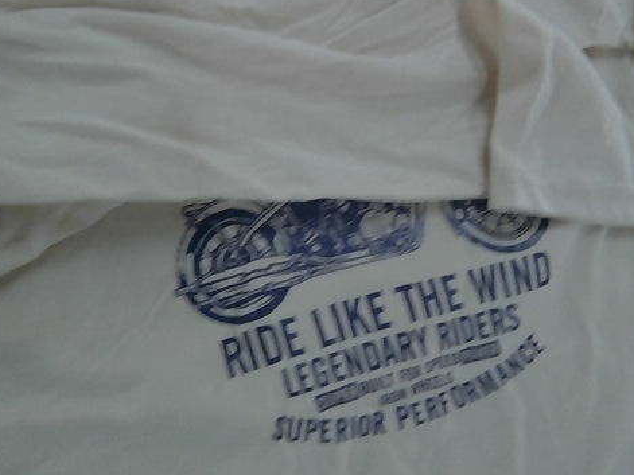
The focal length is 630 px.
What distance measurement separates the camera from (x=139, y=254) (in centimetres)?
26.8

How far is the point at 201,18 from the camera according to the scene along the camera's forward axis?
0.919ft

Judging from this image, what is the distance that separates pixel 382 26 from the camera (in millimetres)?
292

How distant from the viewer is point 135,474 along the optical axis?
26.3cm

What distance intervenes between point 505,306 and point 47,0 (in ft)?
0.801

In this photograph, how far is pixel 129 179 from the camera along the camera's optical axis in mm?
271

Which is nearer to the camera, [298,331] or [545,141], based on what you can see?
[298,331]

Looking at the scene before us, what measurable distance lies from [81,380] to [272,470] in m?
0.087

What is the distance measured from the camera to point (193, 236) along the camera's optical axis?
27.2 centimetres

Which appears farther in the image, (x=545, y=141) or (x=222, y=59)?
(x=545, y=141)

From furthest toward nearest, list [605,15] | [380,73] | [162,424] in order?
[605,15]
[380,73]
[162,424]

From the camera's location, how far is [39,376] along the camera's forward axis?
0.259 meters

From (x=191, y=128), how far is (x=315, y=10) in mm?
80

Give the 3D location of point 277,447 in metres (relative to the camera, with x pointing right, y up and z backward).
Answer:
(-0.016, -0.089, -0.271)

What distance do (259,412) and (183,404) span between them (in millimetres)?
31

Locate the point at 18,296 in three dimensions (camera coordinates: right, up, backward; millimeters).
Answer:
(-120, -24, -259)

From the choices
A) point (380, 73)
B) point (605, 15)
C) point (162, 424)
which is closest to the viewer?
point (162, 424)

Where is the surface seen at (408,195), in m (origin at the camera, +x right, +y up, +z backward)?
(0.042, 0.019, -0.283)

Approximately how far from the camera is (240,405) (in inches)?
10.59

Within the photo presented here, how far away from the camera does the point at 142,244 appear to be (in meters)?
0.269

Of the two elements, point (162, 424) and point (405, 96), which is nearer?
point (162, 424)

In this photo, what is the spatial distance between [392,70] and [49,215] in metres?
0.164

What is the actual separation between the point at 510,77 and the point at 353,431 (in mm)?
183
